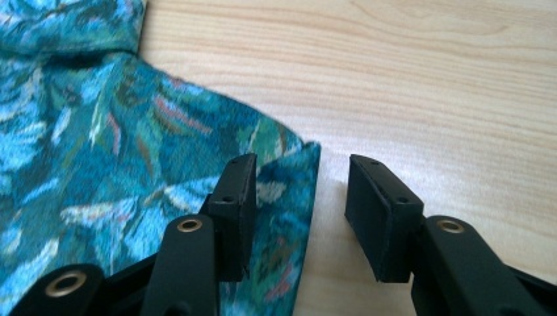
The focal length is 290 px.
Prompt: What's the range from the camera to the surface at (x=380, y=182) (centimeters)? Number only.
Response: 7.6

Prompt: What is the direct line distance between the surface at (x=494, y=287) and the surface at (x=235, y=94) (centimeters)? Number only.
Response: 11.4

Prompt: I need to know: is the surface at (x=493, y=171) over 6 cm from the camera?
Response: yes

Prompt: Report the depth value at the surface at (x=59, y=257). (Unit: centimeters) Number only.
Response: 10.9

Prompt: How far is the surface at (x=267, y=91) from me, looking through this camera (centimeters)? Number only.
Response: 13.3

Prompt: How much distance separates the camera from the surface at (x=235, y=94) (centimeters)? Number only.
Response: 13.3

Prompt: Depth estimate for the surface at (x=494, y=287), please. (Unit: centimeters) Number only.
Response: 4.9

